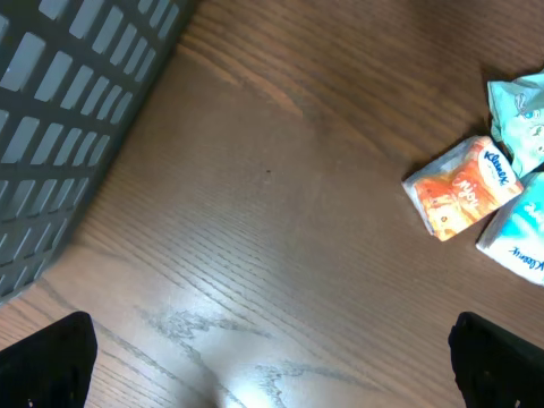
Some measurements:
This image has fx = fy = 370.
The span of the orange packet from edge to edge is seven centimetres.
